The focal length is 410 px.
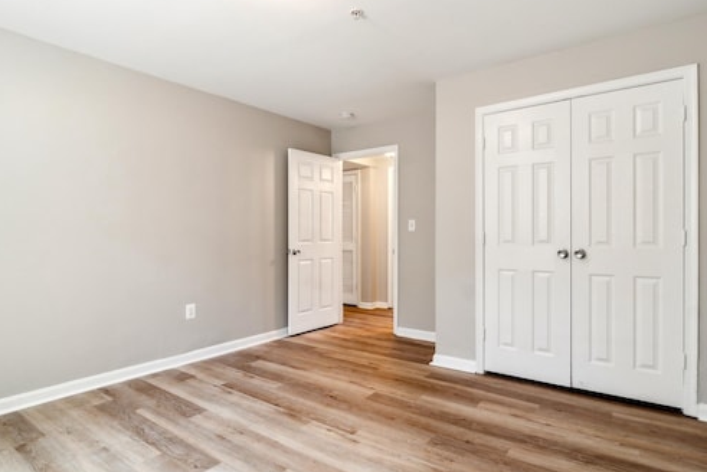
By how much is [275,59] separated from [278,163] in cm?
148

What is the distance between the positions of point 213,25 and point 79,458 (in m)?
2.53

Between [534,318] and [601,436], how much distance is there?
0.93 metres

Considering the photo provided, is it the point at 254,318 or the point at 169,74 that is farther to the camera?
the point at 254,318

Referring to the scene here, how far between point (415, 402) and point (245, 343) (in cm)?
197

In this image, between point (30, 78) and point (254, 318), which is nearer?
point (30, 78)

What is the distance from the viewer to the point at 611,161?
279cm

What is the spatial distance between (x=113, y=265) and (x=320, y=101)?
7.73 feet

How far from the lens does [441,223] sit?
348 centimetres

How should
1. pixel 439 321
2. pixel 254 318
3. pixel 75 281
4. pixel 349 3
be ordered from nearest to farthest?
pixel 349 3 → pixel 75 281 → pixel 439 321 → pixel 254 318

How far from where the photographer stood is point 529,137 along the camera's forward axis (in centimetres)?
308

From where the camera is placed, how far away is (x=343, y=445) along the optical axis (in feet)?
7.00

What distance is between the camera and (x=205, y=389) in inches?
114

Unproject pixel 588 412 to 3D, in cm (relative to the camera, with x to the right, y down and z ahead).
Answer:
(145, 109, 259)

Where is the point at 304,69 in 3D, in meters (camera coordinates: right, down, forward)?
(-0.39, -1.31, 3.24)

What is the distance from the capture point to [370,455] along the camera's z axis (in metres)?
2.04

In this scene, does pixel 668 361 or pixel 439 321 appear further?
pixel 439 321

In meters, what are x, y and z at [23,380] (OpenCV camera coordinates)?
(-2.14, 0.94, 2.57)

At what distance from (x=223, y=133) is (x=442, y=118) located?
6.59 feet

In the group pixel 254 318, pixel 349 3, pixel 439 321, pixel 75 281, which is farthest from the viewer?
pixel 254 318

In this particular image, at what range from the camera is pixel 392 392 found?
2.88m

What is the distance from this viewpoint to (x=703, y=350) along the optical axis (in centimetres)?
252

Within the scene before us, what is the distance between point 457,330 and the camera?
3409 mm
